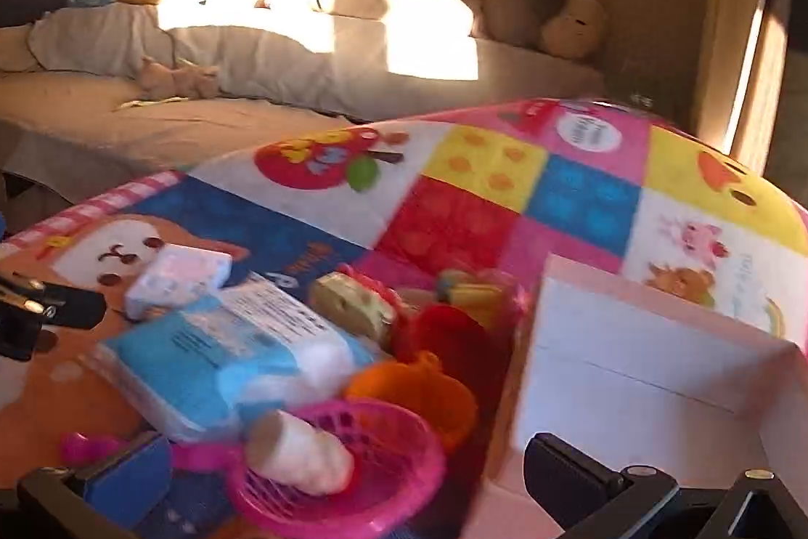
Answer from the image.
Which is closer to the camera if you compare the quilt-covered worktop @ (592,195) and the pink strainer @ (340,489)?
pink strainer

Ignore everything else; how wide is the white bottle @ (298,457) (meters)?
0.025

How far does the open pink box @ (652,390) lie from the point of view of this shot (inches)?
12.2

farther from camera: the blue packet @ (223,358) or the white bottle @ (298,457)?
blue packet

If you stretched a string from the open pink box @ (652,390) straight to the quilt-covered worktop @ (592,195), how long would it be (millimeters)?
215

